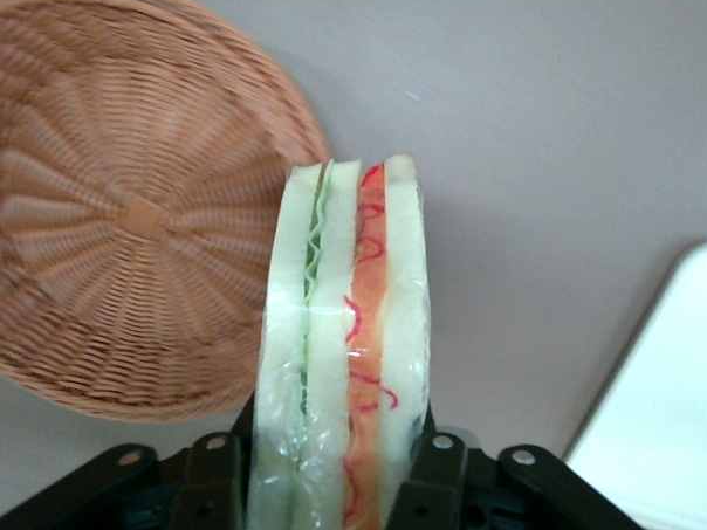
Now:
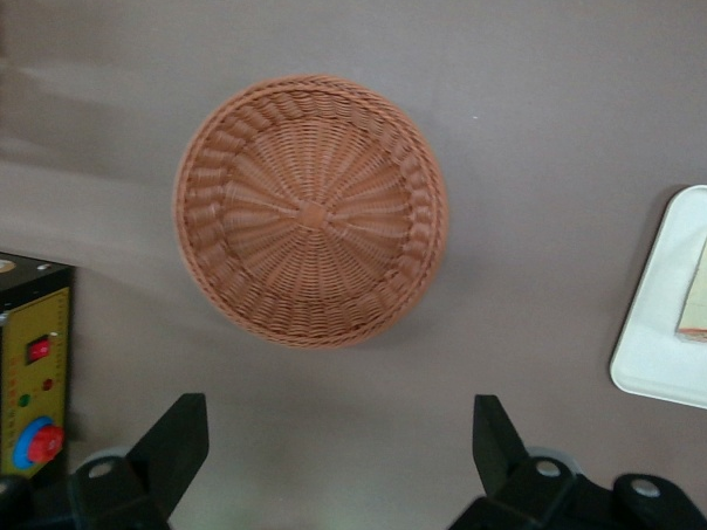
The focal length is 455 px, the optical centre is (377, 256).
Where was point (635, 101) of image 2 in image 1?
[656, 104]
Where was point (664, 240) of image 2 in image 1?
[662, 312]
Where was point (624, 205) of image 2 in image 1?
[615, 256]
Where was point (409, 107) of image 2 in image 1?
[309, 64]
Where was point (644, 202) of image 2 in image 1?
[643, 256]
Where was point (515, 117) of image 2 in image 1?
[474, 104]
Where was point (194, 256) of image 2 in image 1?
out of view
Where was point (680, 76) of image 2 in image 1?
out of view
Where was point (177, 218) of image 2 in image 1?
out of view
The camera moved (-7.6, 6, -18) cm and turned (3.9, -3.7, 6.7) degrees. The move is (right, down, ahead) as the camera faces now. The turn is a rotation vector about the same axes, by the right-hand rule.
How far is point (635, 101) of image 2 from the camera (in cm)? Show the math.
In image 1: (656, 104)
Lens distortion: small
Corrected for the turn = (656, 104) rotated by (-3.9, 3.7, -6.7) degrees = (672, 99)
Shift in x = 672 - 635 = 37 px
Pixels from centre = 672 - 377 = 295 px
Depth = (focal length × move right - pixels from centre × move ahead) / shift = (455 × (-7.6) - 295 × (-18)) / 37 = (-3458 - (-5310)) / 37 = 1852 / 37 = 50.1 cm
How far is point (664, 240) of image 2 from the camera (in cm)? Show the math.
In image 1: (662, 312)
Lens distortion: small
Corrected for the turn = (662, 312) rotated by (-3.9, 3.7, -6.7) degrees = (714, 310)
Shift in y = 310 - 240 = 70 px
Pixels from centre = 310 - 256 = 54 px
Depth = (focal length × move down - pixels from centre × move ahead) / shift = (455 × 6 - 54 × (-18)) / 70 = (2730 - (-972)) / 70 = 3702 / 70 = 52.9 cm
